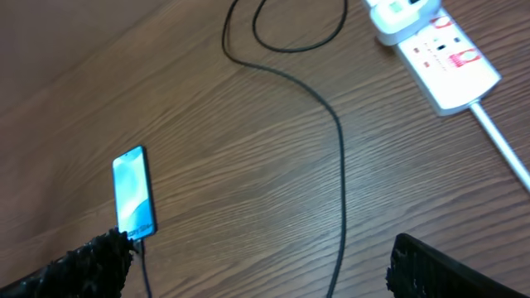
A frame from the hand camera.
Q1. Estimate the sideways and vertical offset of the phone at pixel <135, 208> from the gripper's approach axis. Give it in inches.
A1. 8.3 left; 8.0 down

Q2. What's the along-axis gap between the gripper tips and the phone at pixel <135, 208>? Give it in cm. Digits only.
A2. 28.7

